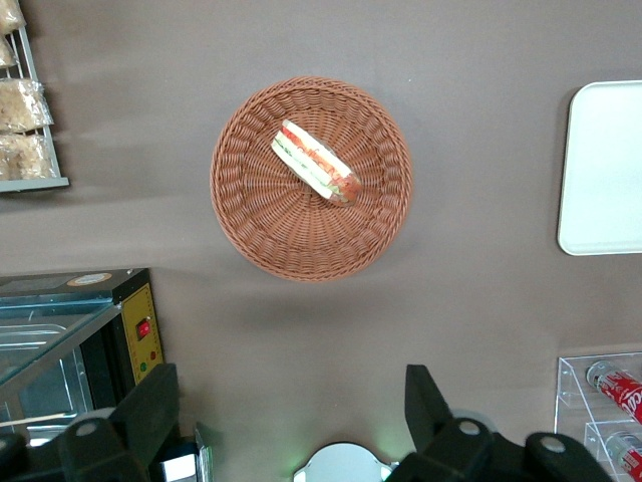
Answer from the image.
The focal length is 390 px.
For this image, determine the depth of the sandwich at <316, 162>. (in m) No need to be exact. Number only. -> 0.51
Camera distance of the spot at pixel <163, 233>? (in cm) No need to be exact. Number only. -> 63
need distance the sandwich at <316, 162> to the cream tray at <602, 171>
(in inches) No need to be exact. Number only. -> 18
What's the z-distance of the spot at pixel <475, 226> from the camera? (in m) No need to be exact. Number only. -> 0.63
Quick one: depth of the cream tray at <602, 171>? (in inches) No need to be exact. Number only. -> 24
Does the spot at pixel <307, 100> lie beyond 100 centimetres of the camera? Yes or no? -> no
